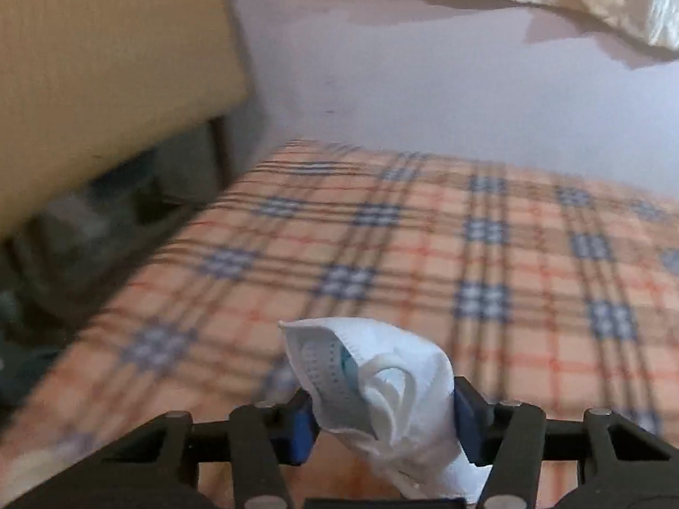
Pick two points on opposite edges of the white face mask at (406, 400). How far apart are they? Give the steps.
Actual span: about 4.0 cm
Edge pixels: (328, 430), (453, 384)
Apparent span = sqrt((453 - 328)^2 + (430 - 384)^2) = 133 px
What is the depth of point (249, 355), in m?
0.237
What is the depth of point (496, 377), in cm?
22.6
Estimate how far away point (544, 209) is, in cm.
38.6
